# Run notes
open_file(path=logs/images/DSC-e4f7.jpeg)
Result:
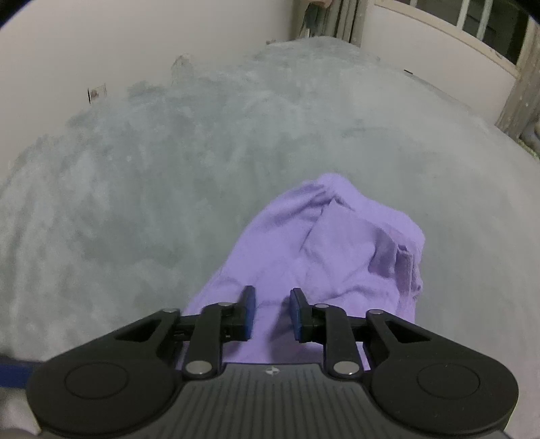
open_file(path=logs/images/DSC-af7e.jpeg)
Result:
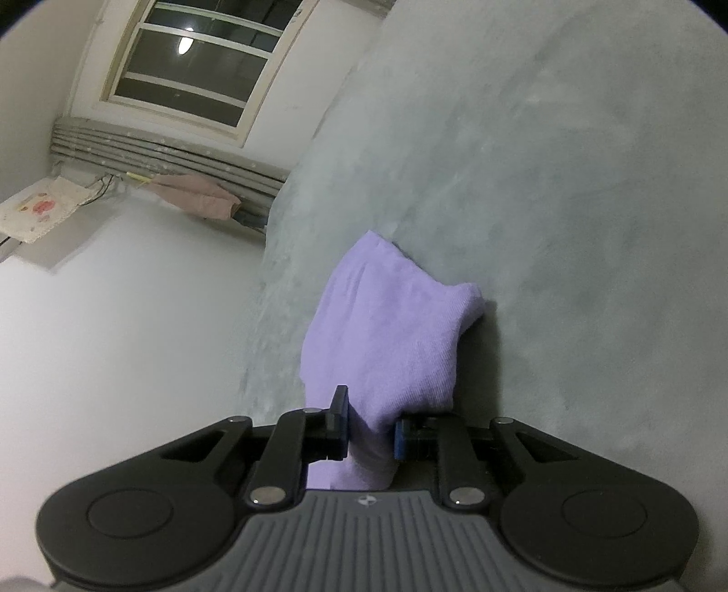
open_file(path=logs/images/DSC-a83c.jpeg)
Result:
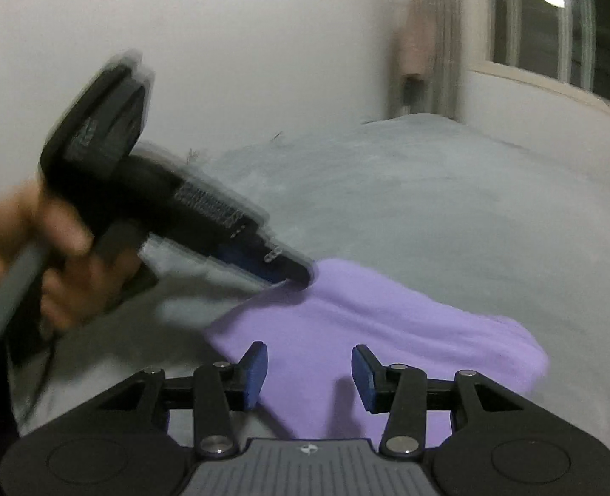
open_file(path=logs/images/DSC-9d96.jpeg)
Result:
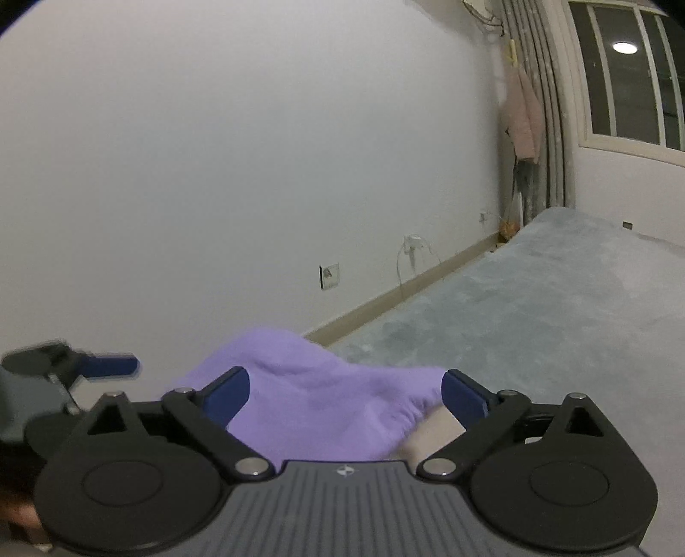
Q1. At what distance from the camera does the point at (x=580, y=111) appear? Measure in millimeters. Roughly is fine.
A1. 1623

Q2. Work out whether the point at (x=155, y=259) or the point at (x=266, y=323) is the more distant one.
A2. point at (x=266, y=323)

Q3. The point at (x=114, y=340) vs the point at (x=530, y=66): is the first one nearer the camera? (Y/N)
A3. Y

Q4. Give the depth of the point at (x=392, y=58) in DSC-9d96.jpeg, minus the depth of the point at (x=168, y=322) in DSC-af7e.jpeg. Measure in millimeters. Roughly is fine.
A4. -406

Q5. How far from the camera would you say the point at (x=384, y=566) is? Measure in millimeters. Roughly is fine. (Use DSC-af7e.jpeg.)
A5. 42

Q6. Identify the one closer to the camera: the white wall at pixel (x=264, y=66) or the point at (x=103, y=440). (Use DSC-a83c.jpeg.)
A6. point at (x=103, y=440)

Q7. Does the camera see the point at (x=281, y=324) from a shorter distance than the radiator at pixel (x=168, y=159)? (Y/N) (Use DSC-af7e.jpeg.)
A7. Y

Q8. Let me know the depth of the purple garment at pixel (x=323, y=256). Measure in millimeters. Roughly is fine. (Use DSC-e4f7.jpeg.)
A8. 179

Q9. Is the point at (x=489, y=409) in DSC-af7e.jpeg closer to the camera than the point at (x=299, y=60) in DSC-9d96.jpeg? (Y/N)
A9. Y

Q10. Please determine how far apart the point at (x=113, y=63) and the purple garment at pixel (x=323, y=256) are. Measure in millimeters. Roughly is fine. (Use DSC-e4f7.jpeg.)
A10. 1257

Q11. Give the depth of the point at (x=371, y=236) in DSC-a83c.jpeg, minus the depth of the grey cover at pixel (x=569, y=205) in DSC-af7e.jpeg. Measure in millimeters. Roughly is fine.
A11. 245

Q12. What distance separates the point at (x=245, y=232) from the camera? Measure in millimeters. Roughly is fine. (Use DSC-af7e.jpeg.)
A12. 2687

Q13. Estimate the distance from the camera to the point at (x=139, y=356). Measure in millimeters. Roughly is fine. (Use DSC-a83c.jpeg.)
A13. 204

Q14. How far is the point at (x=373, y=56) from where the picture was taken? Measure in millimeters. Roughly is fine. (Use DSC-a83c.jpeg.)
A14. 2097

